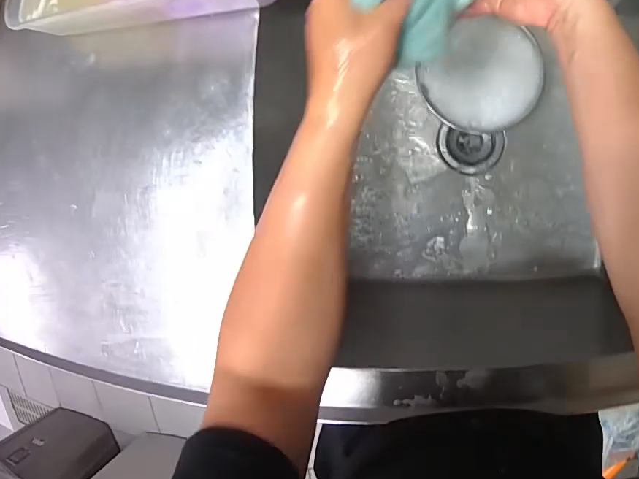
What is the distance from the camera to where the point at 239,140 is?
0.45 metres

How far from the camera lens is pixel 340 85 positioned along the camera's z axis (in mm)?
298

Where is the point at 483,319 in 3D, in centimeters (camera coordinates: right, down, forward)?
(26.5, 13.9, 70.4)

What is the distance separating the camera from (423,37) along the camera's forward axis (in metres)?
0.30

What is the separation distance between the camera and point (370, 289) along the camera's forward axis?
2.575ft

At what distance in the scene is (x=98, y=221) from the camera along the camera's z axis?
51.4cm

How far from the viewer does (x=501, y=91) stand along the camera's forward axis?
596mm

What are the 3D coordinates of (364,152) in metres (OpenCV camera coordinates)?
(0.076, -0.148, 0.759)

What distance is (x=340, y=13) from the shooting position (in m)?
0.27

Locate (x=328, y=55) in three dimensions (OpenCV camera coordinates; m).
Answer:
(0.002, -0.125, 0.290)

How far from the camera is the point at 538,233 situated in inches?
27.99

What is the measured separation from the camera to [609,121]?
9.69 inches
